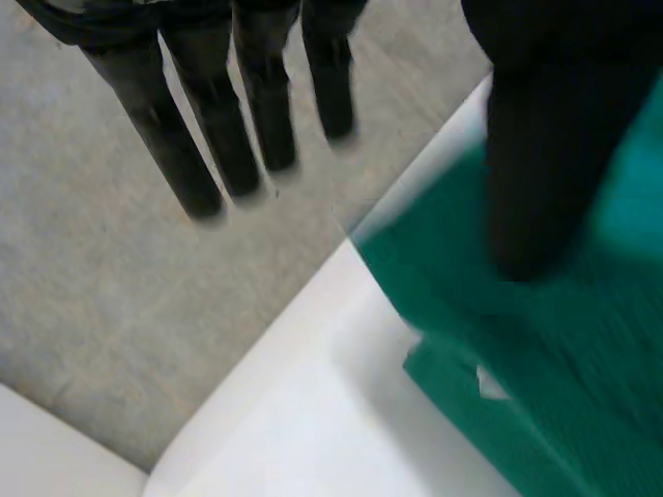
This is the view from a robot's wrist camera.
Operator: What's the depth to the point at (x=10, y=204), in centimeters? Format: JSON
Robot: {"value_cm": 43.4}
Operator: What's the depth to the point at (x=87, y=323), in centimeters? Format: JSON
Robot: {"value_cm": 46.4}
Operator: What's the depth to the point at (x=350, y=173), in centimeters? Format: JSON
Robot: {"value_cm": 50.7}
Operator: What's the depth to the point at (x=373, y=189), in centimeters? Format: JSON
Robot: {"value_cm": 51.5}
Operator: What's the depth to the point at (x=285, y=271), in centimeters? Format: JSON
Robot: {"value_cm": 50.4}
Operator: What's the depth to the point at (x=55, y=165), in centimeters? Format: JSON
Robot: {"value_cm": 43.8}
